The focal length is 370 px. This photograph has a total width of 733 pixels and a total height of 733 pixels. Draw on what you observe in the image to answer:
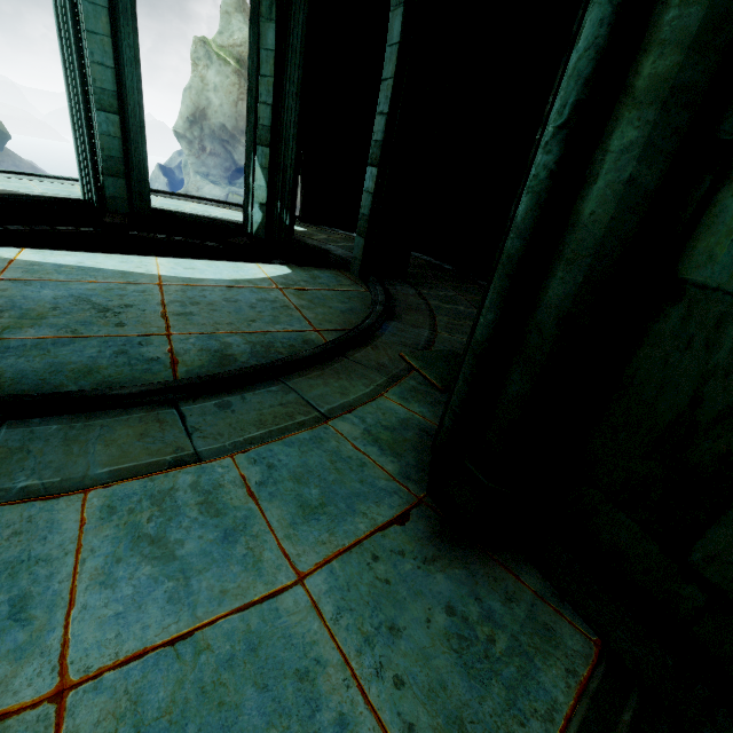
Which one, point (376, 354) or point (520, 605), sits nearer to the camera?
point (520, 605)

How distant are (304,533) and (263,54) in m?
9.11

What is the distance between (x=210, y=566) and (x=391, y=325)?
12.3ft

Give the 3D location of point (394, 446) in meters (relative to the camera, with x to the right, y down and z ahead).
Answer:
(0.21, 0.59, 2.73)

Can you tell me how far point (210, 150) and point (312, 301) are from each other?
5104 centimetres

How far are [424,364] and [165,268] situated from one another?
4.25 metres

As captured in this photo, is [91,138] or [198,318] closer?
[198,318]

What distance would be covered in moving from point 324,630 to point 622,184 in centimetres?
217

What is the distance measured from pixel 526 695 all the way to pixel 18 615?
202 centimetres

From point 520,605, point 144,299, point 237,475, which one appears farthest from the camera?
point 144,299

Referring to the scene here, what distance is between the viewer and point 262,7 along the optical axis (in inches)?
275

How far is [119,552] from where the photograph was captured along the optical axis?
1.68 meters

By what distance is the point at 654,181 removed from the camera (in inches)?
54.0

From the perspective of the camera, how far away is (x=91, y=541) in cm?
170

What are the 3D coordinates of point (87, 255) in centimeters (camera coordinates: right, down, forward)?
(-410, -162, 538)

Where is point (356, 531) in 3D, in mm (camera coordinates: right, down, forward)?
(-54, 911, 2018)

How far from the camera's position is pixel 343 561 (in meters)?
1.85

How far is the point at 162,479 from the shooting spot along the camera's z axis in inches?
82.0

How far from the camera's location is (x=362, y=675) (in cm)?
145

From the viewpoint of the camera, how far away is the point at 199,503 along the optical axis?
1.99m

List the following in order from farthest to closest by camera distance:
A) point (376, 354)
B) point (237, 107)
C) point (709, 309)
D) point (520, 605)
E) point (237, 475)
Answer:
point (237, 107) > point (376, 354) > point (237, 475) > point (520, 605) > point (709, 309)

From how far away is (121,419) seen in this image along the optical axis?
244 cm

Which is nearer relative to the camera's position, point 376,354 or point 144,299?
point 376,354
